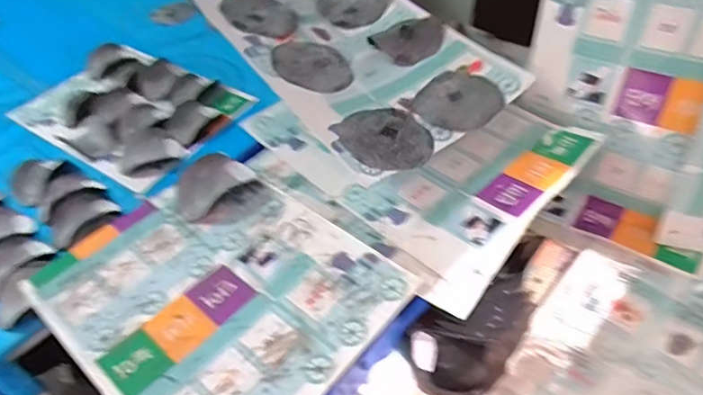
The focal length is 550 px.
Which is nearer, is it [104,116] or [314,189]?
[314,189]

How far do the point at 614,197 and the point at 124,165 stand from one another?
104.1cm

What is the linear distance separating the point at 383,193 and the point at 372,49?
1.029ft

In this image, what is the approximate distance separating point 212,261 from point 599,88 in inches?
27.95

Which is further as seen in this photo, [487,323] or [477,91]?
[477,91]

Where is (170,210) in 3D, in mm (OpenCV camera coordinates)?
(-298, 22, 910)

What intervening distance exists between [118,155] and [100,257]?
513mm

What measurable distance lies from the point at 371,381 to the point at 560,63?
630mm

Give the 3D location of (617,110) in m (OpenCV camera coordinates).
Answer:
(0.461, -0.151, 0.958)

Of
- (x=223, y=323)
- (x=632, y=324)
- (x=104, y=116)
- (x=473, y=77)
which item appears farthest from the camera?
(x=104, y=116)

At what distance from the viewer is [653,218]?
98.0 cm

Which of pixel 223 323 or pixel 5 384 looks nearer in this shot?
pixel 223 323

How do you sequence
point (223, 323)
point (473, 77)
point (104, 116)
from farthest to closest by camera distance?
point (104, 116) > point (473, 77) > point (223, 323)

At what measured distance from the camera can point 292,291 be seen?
31.30 inches

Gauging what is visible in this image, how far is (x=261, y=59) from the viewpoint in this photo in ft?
3.213

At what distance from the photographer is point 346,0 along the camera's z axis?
1.171 m

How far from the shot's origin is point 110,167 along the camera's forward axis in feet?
4.234

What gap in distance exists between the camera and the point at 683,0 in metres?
0.815

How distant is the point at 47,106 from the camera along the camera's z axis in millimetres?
1460

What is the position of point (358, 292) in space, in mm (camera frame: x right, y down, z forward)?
(10, 136, 786)

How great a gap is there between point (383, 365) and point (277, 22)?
67.7 centimetres

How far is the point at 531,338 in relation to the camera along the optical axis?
88.8 centimetres

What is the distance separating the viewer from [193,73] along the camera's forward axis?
4.929 feet
